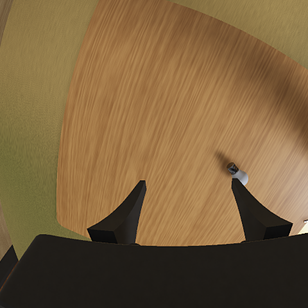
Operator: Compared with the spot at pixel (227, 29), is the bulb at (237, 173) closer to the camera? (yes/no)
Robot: no
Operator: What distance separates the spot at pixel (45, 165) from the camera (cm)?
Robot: Estimated at 30.1cm.
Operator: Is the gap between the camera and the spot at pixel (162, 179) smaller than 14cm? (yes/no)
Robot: no
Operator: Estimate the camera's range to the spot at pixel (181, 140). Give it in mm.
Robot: About 249mm.
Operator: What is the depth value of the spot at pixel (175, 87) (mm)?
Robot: Its depth is about 225mm.
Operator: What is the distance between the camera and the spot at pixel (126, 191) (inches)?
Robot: Maybe 11.5in.
